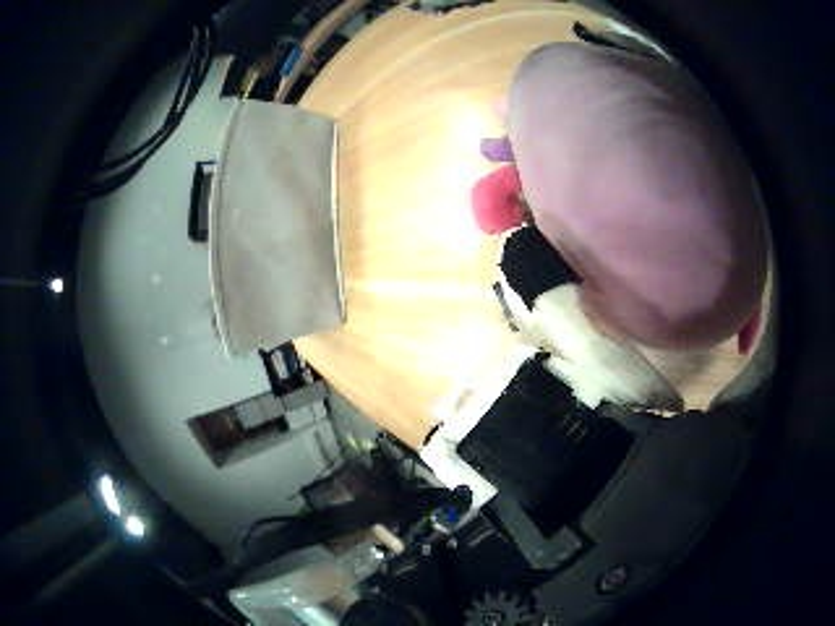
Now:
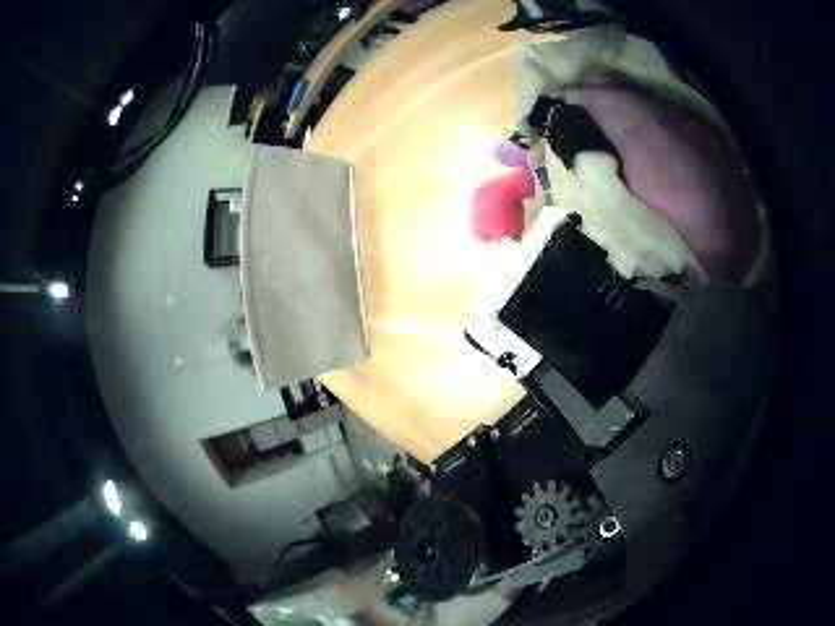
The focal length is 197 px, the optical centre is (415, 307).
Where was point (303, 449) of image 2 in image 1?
[289, 426]
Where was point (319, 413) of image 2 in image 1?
[304, 389]
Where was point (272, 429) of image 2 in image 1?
[257, 406]
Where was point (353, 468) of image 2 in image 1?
[338, 444]
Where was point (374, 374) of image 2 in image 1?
[351, 342]
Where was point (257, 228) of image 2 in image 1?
[230, 183]
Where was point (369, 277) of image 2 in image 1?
[347, 236]
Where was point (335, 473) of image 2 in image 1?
[320, 450]
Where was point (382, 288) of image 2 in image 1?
[360, 247]
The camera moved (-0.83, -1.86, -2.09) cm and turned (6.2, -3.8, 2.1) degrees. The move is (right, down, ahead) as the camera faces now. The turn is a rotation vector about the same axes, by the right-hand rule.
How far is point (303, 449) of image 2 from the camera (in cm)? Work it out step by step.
In image 1: (289, 426)
Lens distortion: too large to triangulate
Depth ≈ 235.1 cm
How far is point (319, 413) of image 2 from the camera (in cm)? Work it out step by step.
In image 1: (304, 389)
Lens distortion: too large to triangulate
Depth ≈ 245.7 cm
